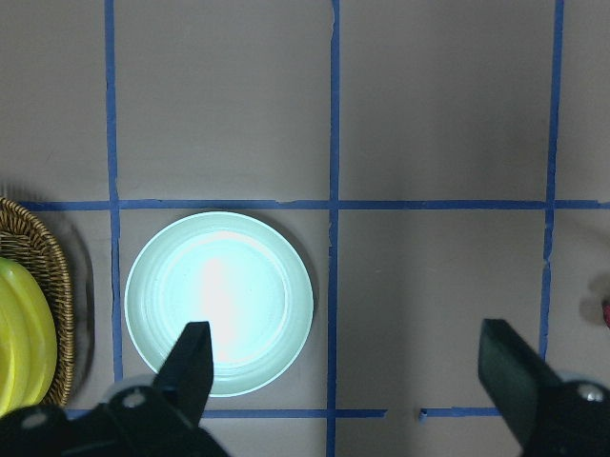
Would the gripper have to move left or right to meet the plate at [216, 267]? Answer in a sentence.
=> To reach the plate at [216, 267], the hand has to go left.
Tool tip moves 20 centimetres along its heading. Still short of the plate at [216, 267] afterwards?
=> yes
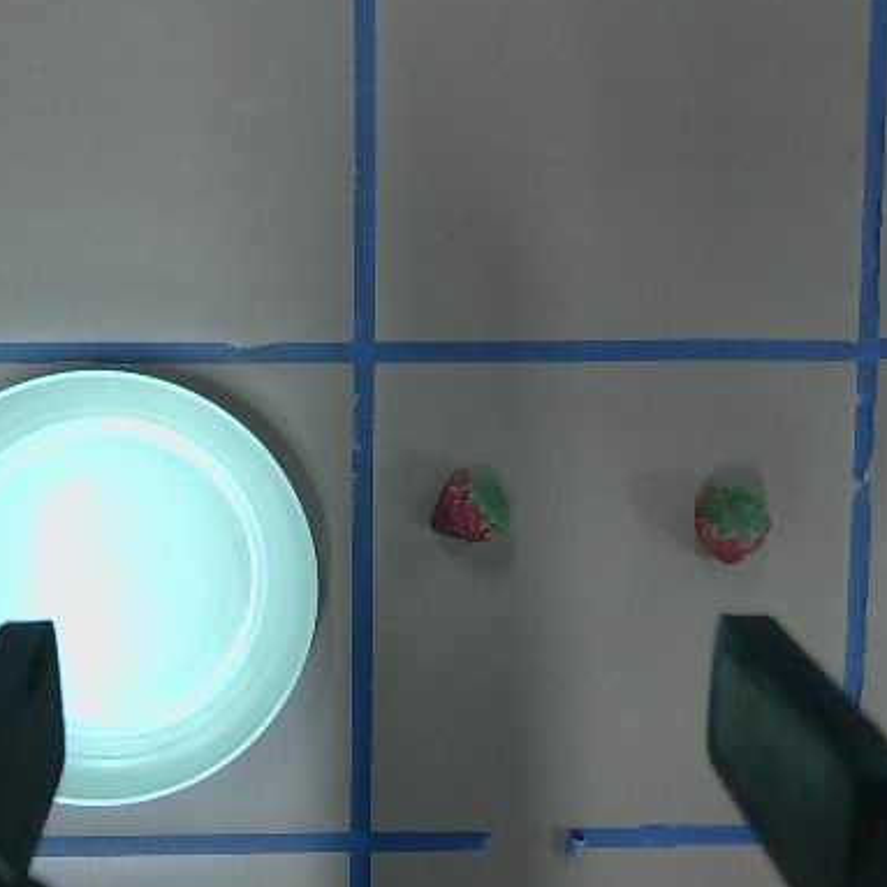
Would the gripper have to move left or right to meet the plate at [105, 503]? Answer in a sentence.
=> To reach the plate at [105, 503], the hand has to go left.
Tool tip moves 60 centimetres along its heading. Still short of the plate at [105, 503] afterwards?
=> no
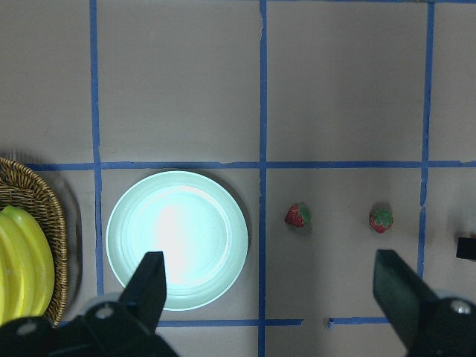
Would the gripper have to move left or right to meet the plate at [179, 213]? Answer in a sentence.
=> To reach the plate at [179, 213], the hand has to go left.
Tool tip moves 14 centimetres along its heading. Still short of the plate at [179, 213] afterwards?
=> yes
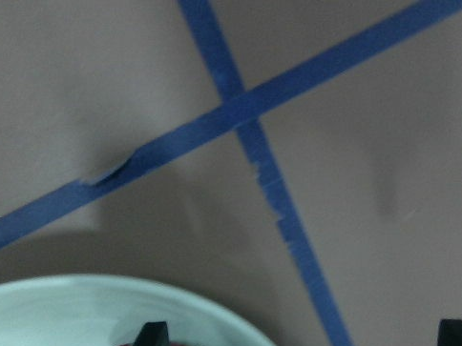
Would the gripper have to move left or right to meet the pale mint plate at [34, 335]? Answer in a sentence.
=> To reach the pale mint plate at [34, 335], the hand has to go left.
